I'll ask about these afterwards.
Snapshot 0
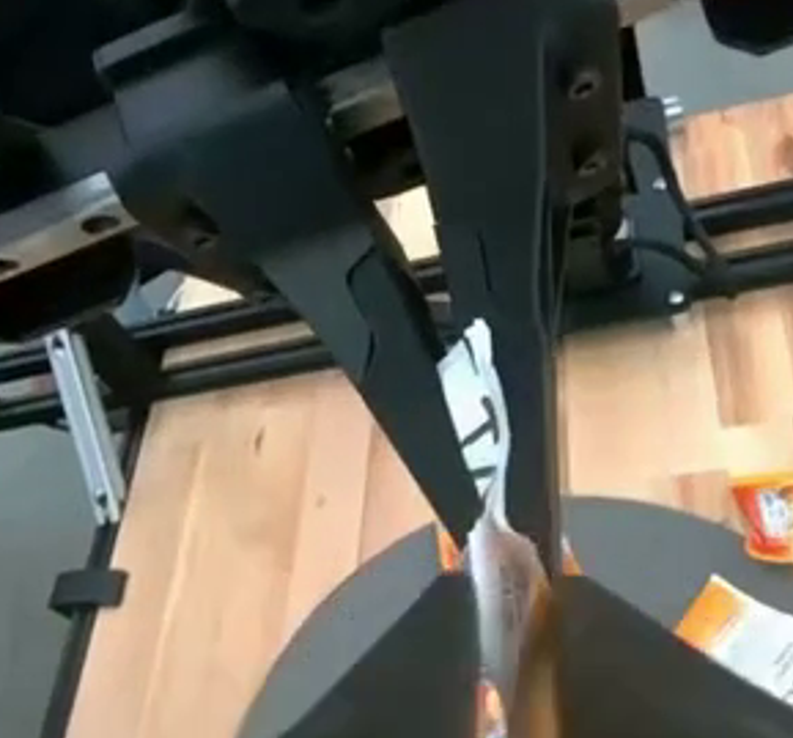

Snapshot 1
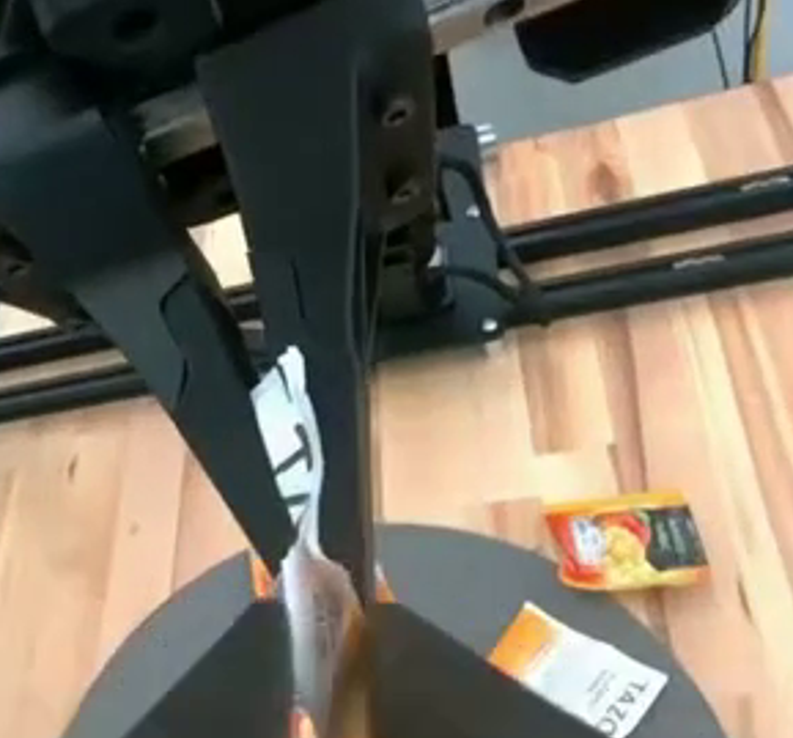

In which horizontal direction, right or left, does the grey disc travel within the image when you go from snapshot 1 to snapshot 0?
right

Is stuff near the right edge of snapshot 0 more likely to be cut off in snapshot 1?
no

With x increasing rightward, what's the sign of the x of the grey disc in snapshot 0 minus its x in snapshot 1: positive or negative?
positive

